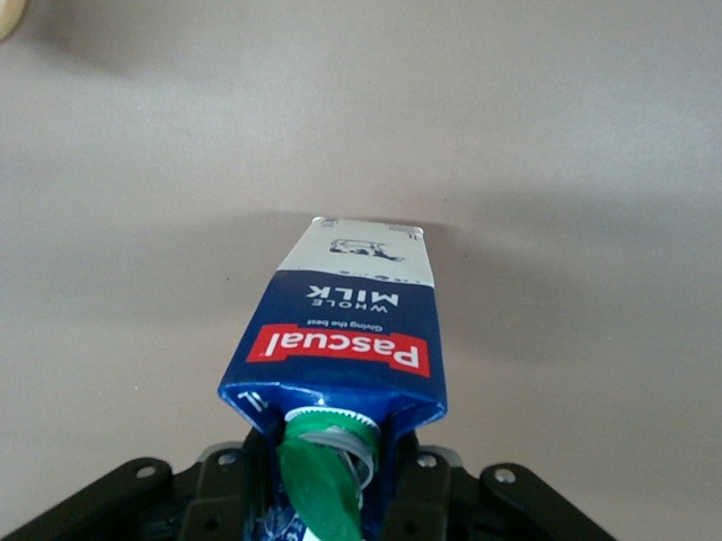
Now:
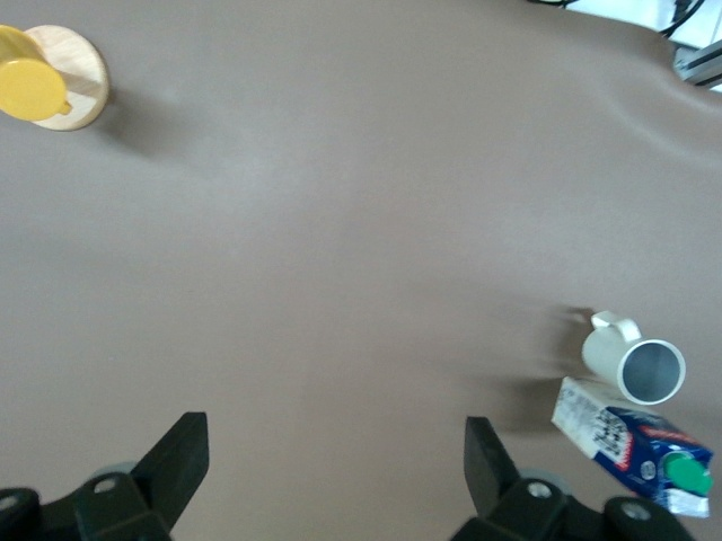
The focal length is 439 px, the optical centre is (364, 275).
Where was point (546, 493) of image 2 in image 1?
on the gripper
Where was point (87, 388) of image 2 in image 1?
[114, 429]
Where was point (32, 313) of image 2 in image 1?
[14, 340]
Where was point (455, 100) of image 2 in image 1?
out of view
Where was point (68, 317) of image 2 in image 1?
[64, 339]
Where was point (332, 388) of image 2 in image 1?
[460, 392]
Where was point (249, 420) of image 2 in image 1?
hidden
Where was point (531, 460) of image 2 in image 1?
out of view
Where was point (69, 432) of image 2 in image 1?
hidden
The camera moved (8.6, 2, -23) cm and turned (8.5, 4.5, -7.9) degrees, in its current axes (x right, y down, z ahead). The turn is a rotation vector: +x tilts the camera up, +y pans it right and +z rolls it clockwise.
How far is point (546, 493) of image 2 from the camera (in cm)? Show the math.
Match in image 1: it moves with the camera, so can't triangulate
Estimated depth ≈ 10.3 cm
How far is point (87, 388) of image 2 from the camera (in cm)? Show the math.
Match in image 1: (114, 429)
Lens distortion: small
With the camera's turn undone = (114, 429) rotated by (-8.5, -4.5, 7.9) degrees = (22, 474)
Disparity in y = 474 - 388 = 86 px
Pixels from centre = 474 - 275 = 199 px
Depth = (focal length × move down - pixels from centre × move ahead) / disparity = (439 × 2 - 199 × (-23)) / 86 = (878 - (-4577)) / 86 = 5455 / 86 = 63.4 cm
